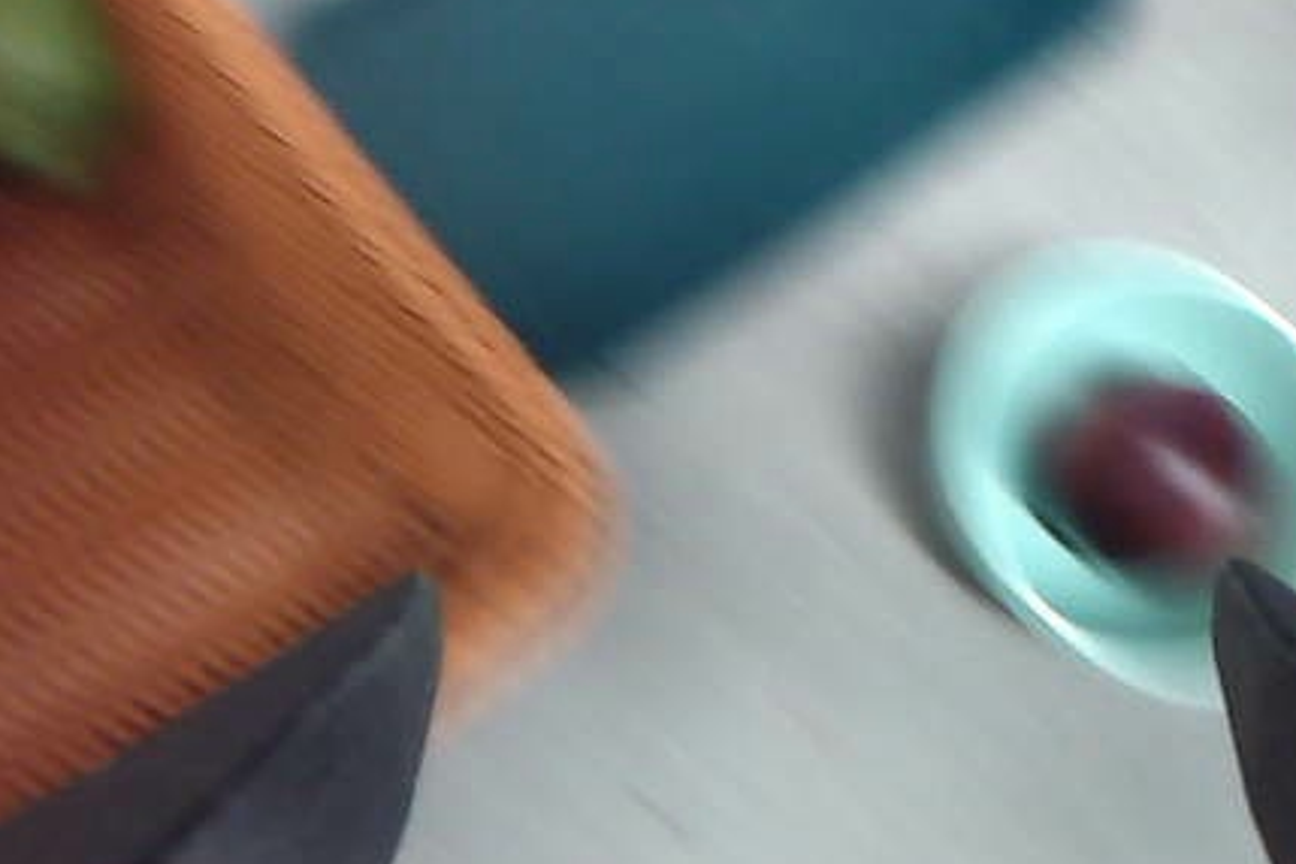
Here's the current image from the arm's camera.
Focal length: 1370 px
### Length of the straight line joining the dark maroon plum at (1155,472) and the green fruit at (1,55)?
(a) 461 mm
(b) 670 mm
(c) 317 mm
c

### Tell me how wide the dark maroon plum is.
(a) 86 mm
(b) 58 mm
b

